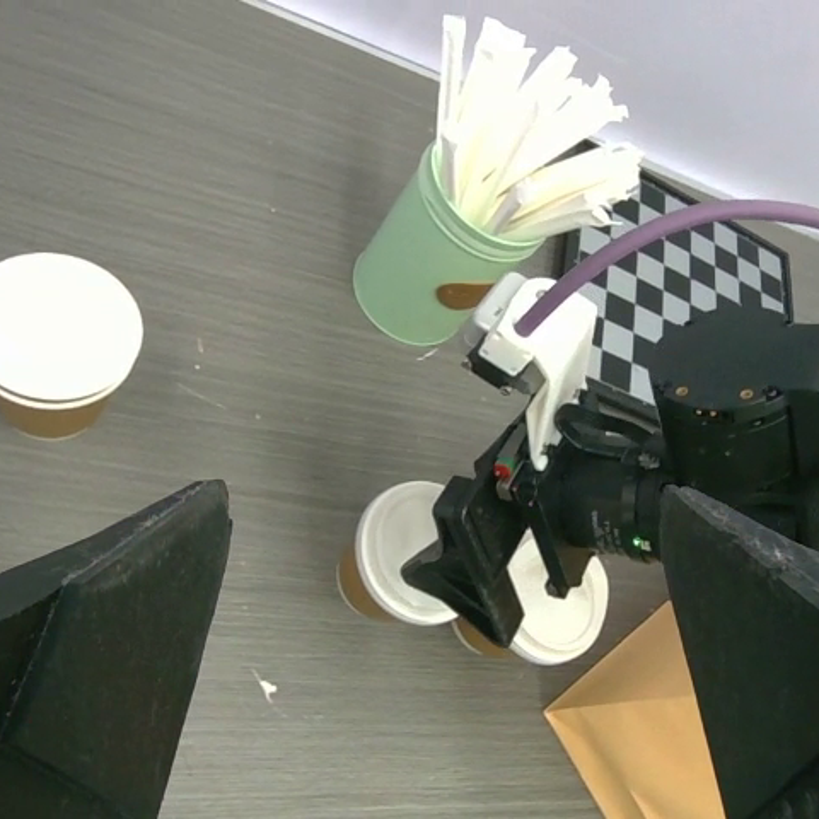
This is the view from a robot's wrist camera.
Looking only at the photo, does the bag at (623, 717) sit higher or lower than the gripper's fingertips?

lower

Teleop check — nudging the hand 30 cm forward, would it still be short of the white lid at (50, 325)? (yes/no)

no

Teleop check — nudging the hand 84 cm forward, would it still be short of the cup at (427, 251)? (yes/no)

no

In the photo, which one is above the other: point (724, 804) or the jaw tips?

the jaw tips

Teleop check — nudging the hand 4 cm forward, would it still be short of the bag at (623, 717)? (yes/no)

yes

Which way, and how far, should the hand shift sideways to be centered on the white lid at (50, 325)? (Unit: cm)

left by 22 cm

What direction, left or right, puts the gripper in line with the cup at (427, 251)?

left

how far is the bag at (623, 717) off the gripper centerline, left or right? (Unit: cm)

right by 11 cm

